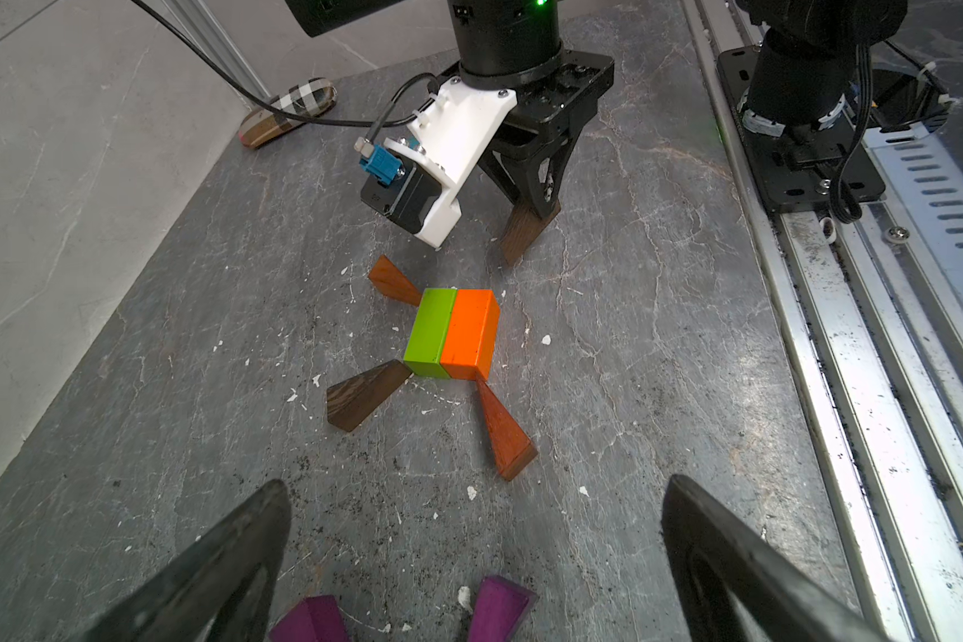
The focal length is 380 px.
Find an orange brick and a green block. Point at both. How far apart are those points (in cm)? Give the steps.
Orange brick: at (475, 316), depth ≈ 28.1 cm
Green block: at (438, 298), depth ≈ 29.9 cm
Offset across the image ≈ 3.2 cm
Depth offset = 29.9 - 28.1 = 1.8 cm
Total distance = √(offset across the image² + depth offset²) = √(3.2² + 1.8²) = 3.7 cm
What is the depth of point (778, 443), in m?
0.214
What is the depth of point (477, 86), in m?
0.209
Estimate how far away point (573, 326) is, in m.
0.286
